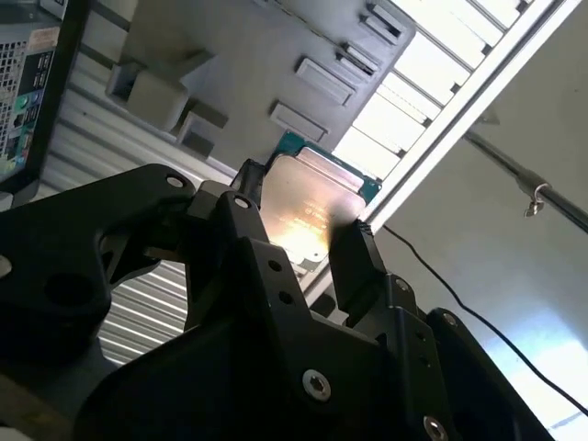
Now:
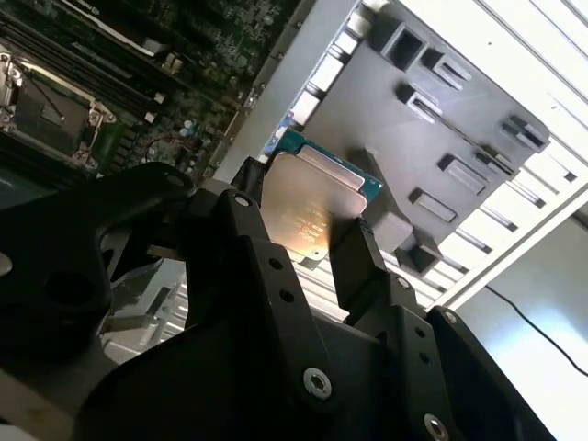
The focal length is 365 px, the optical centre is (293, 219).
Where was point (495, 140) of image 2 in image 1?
[354, 35]
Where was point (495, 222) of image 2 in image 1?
[378, 146]
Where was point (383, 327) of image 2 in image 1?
on the gripper
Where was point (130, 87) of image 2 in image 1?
out of view
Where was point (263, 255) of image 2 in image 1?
on the gripper
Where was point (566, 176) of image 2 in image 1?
[449, 86]
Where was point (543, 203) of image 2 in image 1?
[429, 121]
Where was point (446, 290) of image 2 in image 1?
hidden
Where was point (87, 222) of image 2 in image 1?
on the gripper
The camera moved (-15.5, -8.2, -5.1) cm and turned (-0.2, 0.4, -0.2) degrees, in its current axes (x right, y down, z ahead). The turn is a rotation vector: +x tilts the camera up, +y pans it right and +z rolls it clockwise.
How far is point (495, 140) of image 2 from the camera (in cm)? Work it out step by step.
In image 1: (354, 35)
Lens distortion: small
Without the rotation = (354, 35) rotated by (0.2, -0.4, 0.2) degrees = (352, 34)
Parallax in x = 352 - 495 = -143 px
Pixels from centre = 352 - 293 = 59 px
Depth = (focal length * move right - pixels from centre * move ahead) / parallax = (365 * (-15.5) - 59 * (-5.1)) / (-143) = (-5657.5 - (-300.9)) / (-143) = -5356.6 / (-143) = 37.5 cm
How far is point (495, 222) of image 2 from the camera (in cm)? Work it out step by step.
In image 1: (378, 146)
Lens distortion: small
Without the rotation = (378, 146) rotated by (0.2, -0.4, 0.2) degrees = (376, 145)
Parallax in x = 376 - 495 = -119 px
Pixels from centre = 376 - 293 = 83 px
Depth = (focal length * move right - pixels from centre * move ahead) / parallax = (365 * (-15.5) - 83 * (-5.1)) / (-119) = (-5657.5 - (-423.3)) / (-119) = -5234.2 / (-119) = 44.0 cm
